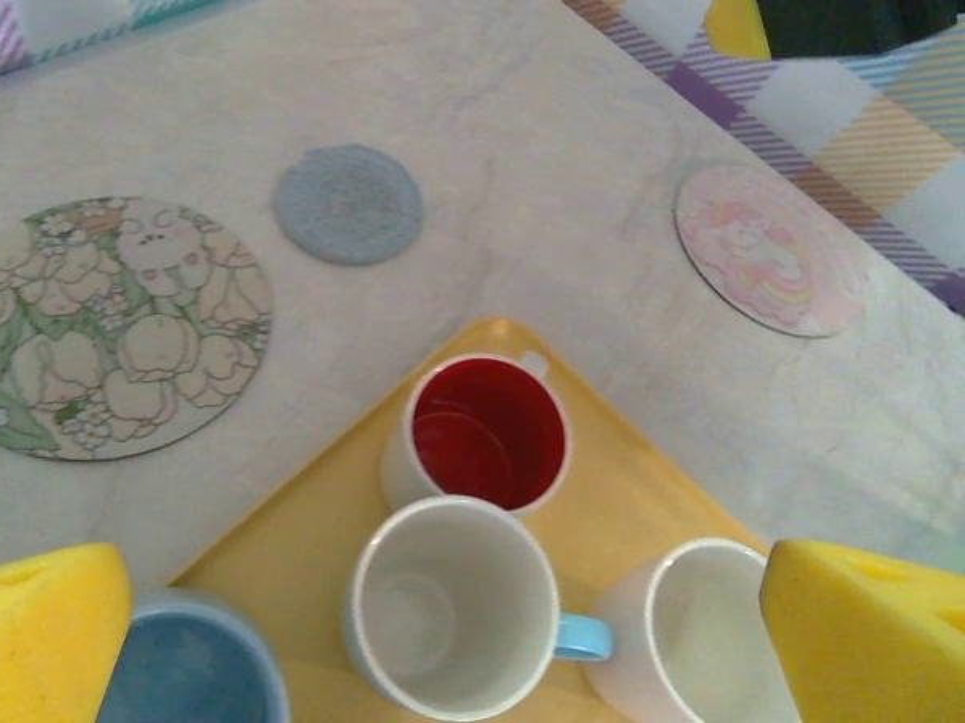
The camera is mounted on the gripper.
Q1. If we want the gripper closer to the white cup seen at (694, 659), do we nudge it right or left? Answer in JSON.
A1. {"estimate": "right"}

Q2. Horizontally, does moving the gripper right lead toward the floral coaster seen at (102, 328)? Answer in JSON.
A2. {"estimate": false}

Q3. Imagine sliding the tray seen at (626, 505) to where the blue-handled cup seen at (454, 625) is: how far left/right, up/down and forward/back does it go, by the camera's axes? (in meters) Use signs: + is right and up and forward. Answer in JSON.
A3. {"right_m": -0.109, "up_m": -0.045, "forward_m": -0.065}

